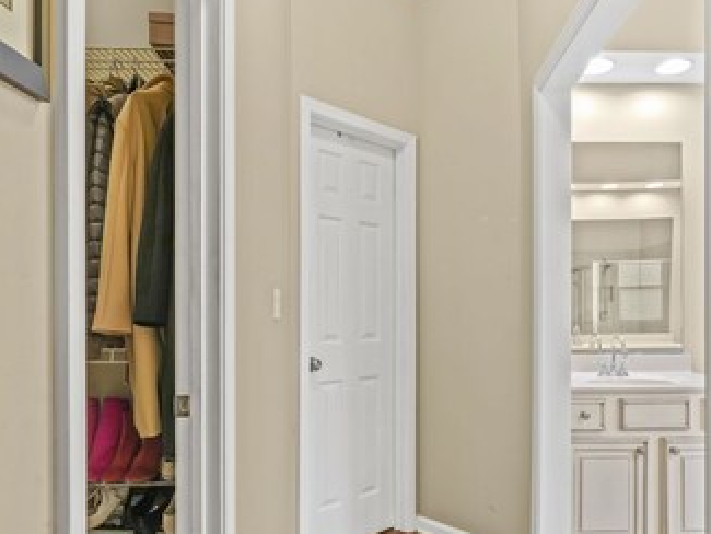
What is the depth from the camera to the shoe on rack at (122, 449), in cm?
214.8
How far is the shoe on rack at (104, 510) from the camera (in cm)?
217.0
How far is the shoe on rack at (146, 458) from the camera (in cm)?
216.8
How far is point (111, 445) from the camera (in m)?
2.143
